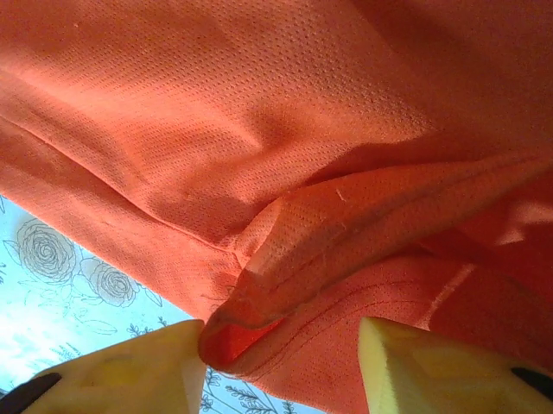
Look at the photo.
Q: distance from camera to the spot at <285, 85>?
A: 3.3 inches
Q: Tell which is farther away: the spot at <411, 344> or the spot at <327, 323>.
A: The spot at <327, 323>
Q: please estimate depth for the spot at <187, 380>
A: 3.0 inches
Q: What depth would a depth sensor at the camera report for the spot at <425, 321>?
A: 4.3 inches
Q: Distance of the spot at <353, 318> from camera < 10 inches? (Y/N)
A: Y
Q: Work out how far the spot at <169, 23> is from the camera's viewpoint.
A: 3.6 inches
